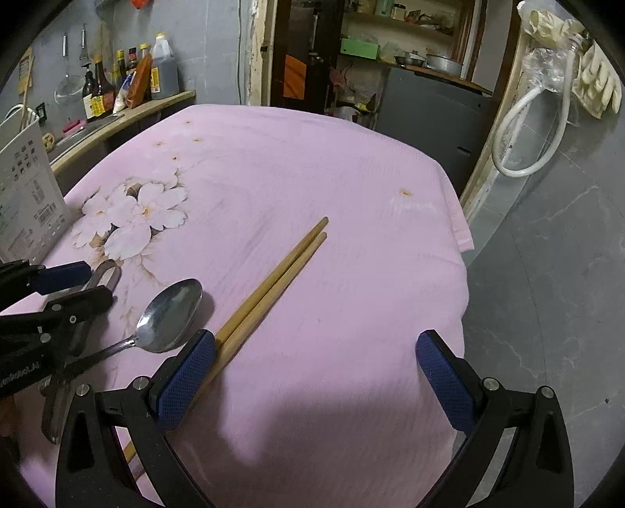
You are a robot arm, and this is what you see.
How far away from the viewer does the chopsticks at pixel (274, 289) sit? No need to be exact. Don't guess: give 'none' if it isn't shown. 143 millimeters.
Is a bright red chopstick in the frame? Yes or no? No.
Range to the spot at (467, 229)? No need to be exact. 358 millimeters.
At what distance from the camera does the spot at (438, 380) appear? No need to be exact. 86 millimeters.
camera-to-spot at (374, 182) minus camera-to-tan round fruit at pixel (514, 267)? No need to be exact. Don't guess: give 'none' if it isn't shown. none
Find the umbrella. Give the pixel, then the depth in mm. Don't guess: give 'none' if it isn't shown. none
